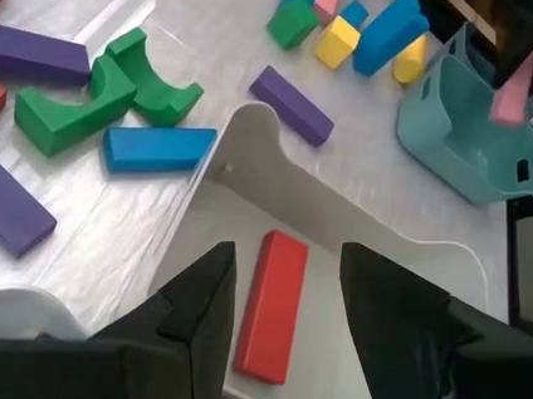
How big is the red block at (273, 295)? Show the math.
Actual size ≈ 8.9 cm
Opposite edges: (258, 379), (284, 235)
Apparent size = √((284 − 258)² + (379 − 235)²) = 146 px
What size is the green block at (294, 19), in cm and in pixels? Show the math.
Actual size ≈ 4.3 cm
Opposite edges: (275, 39), (310, 5)
Apparent size = √((310 − 275)² + (39 − 5)²) = 49 px
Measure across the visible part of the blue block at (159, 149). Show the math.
Actual size ≈ 2.7 cm
Opposite edges: (159, 128), (159, 171)
Apparent size = 171 − 128 = 43 px
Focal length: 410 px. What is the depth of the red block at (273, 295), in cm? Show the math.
Depth = focal length × actual size ÷ apparent size = 410 × 8.9 ÷ 146 = 25.0 cm
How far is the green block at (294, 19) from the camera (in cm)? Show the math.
Depth = focal length × actual size ÷ apparent size = 410 × 4.3 ÷ 49 = 36.0 cm
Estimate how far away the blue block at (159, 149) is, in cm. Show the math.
Depth = focal length × actual size ÷ apparent size = 410 × 2.7 ÷ 43 = 25.7 cm
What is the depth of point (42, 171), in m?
0.229
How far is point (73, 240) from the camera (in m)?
0.223
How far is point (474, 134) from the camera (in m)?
0.465
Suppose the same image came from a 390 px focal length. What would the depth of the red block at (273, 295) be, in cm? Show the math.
Depth = focal length × actual size ÷ apparent size = 390 × 8.9 ÷ 146 = 23.8 cm
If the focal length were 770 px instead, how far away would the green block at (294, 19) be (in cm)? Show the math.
Depth = focal length × actual size ÷ apparent size = 770 × 4.3 ÷ 49 = 67.6 cm
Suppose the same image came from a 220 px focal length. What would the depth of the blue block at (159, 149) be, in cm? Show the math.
Depth = focal length × actual size ÷ apparent size = 220 × 2.7 ÷ 43 = 13.8 cm
